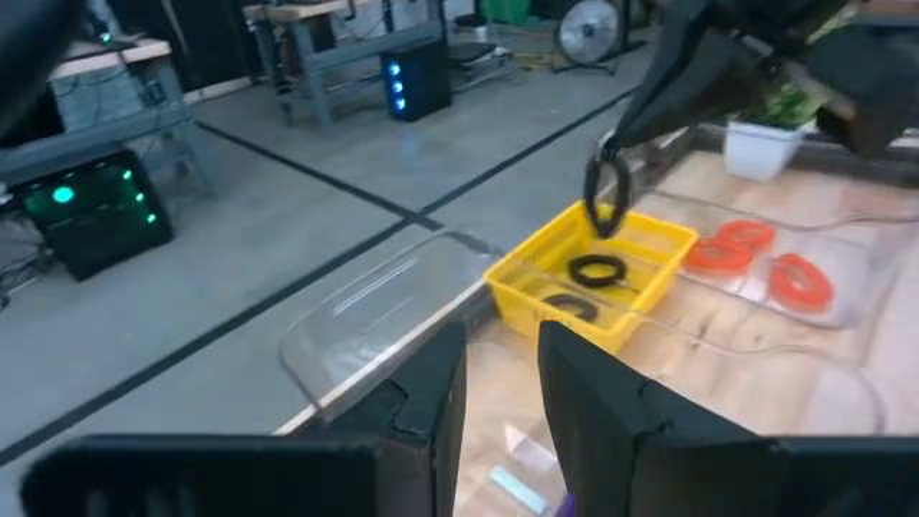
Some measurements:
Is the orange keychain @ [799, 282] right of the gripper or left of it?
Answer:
Right.
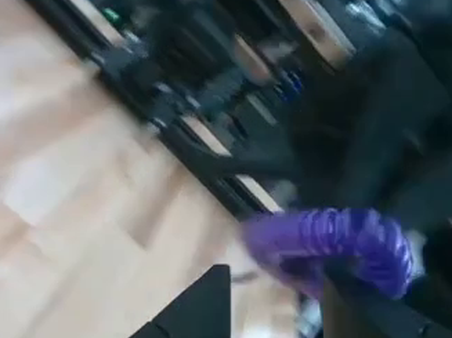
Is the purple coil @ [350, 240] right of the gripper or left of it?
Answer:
Right.
